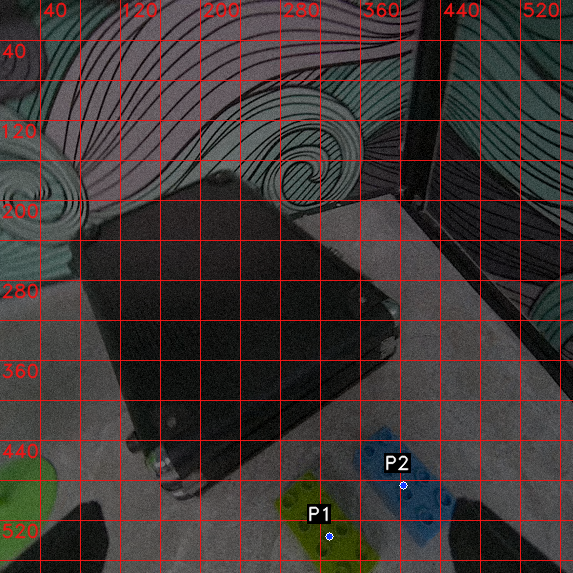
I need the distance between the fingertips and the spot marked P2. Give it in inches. 6.8 inches
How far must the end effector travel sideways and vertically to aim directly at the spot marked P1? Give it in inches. right 1.4 inches and down 4.9 inches
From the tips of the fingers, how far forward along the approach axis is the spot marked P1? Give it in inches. 3.2 inches
